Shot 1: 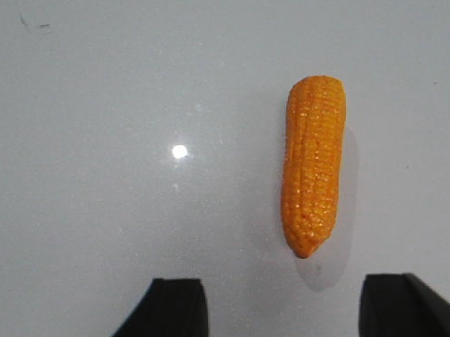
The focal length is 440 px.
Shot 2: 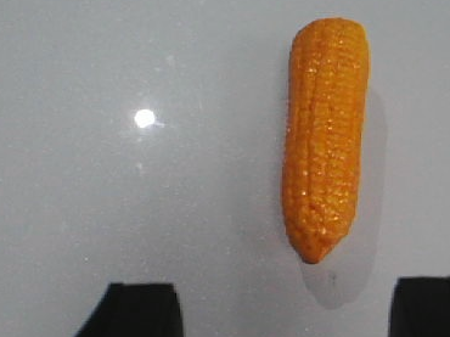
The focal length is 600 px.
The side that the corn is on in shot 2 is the right.
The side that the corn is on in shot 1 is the right.
